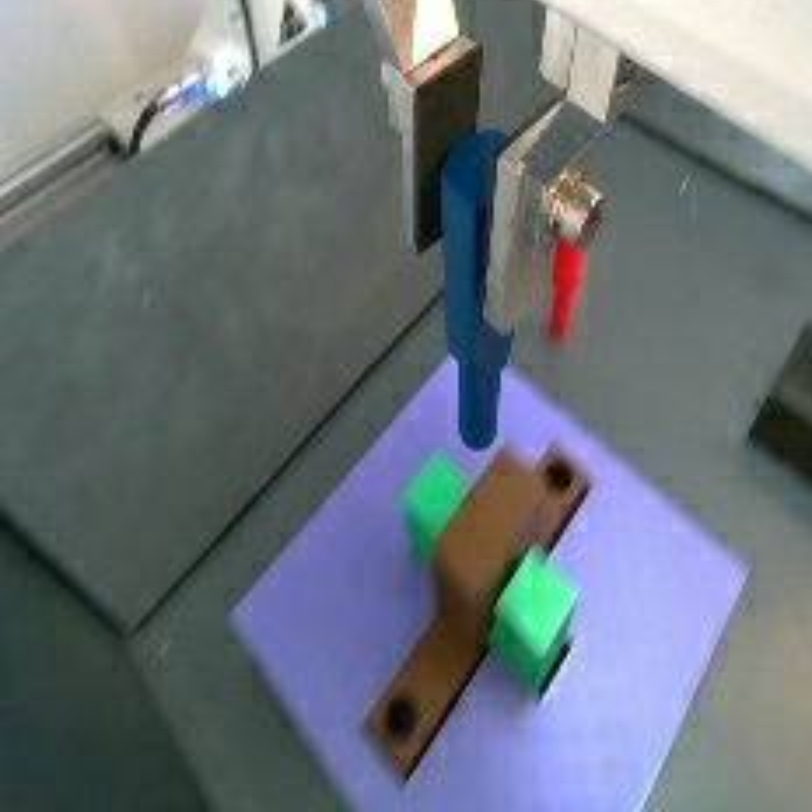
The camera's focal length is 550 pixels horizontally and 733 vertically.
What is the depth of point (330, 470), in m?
0.45
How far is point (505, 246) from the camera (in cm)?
12.6
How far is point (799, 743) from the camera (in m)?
0.34
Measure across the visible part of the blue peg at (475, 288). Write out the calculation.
True span ≈ 10.3 cm
Edges: (473, 134), (478, 449)
Apparent span = √((478 - 473)² + (449 - 134)²) = 315 px
